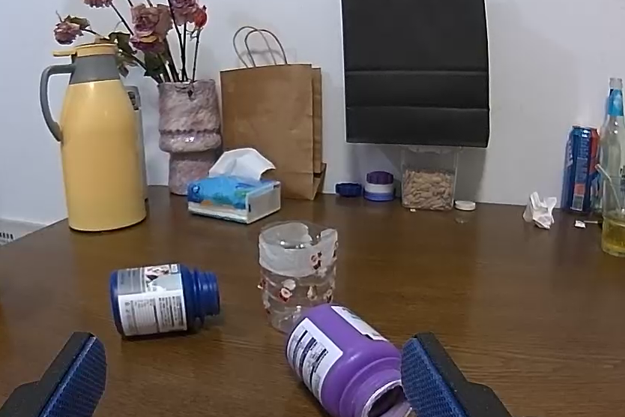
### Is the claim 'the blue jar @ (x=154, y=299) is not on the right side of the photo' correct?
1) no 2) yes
2)

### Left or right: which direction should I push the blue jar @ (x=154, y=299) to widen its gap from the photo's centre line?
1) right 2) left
2)

